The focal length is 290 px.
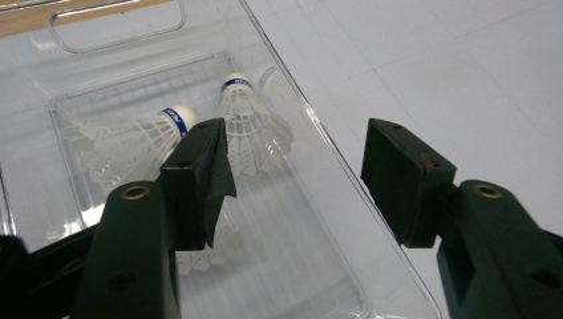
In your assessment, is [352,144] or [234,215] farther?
[352,144]

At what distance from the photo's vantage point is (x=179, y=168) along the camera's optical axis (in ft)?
0.252

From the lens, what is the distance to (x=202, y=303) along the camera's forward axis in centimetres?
18.2

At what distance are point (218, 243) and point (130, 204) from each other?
0.136 m

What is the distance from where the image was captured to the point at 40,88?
22.6 cm

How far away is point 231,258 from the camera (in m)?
0.196

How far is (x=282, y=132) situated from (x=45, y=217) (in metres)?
0.168

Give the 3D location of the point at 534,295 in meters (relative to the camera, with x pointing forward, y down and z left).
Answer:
(0.048, 0.023, -0.043)

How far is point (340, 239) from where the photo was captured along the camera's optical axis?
0.697ft

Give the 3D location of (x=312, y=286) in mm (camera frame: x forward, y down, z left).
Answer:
(197, 87, -22)

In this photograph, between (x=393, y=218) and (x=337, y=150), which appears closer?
(x=393, y=218)

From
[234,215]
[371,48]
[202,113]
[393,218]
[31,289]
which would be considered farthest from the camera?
[371,48]

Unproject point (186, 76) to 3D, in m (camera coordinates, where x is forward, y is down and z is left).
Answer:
(0.251, -0.072, 0.082)

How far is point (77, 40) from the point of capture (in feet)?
0.819

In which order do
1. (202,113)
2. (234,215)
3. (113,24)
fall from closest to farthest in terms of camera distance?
(234,215), (202,113), (113,24)

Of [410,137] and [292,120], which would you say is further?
[292,120]

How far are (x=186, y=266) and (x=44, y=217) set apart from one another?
0.330 feet

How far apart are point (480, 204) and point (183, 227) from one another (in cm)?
7.7

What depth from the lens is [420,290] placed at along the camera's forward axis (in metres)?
0.207

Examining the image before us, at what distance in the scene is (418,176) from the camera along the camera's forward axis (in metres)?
0.080

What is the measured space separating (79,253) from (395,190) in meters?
0.089

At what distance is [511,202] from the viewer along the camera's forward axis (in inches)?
2.72

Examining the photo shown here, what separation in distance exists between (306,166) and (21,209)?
19.9 cm
